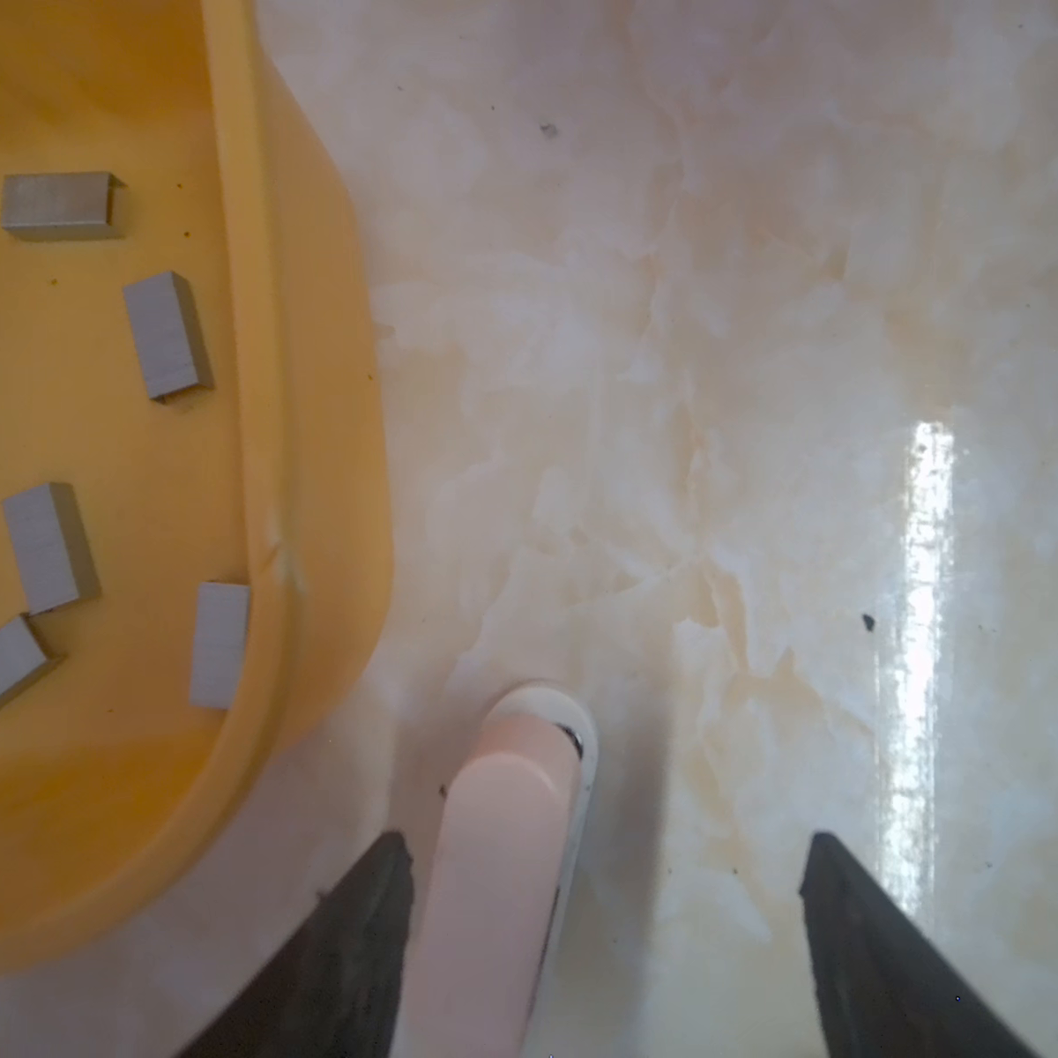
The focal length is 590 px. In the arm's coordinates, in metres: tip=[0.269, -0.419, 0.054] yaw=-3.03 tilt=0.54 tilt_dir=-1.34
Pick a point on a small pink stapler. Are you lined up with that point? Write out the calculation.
Small pink stapler: pixel (502, 871)
Going straight down, the gripper lands at: (611, 774)
Error right in the image ≈ -0.018 m
Error up in the image ≈ -0.004 m
Image right, in the arm's axes = (cos(yaw), sin(yaw)) = (cos(-3.03), sin(-3.03)) = (-0.994, -0.111)
Image up, in the arm's axes = (-sin(yaw), cos(yaw)) = (0.111, -0.994)
Move = error right · image right + error up · image up = -0.018 · (-0.994, -0.111) + (-0.004) · (0.111, -0.994) = (0.017, 0.006) m
Target = tip + move = (0.269, -0.419) + (0.017, 0.006) = (0.286, -0.413) m
Distance to move = √(0.017² + 0.006²) = 0.018 m
Lined up (within 0.02 m)? 0.018 < 0.02, so yes
